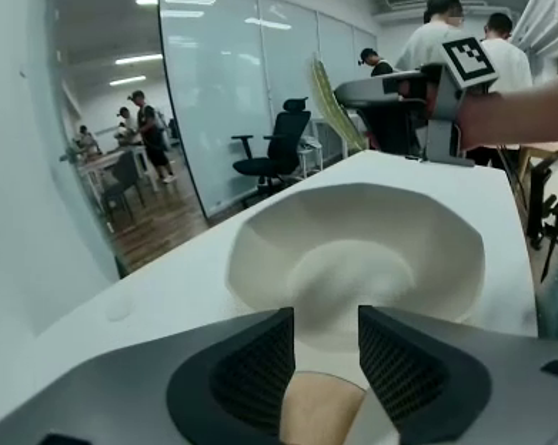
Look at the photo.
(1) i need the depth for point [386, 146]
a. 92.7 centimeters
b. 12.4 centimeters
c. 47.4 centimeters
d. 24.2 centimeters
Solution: d.
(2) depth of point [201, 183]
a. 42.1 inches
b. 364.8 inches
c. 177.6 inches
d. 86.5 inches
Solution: d.
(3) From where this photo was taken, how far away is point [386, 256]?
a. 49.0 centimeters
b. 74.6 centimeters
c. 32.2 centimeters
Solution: c.
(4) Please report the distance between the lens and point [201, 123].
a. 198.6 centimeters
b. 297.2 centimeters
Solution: a.
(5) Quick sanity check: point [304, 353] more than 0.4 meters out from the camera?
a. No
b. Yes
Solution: a.
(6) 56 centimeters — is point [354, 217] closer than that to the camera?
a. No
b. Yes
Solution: b.
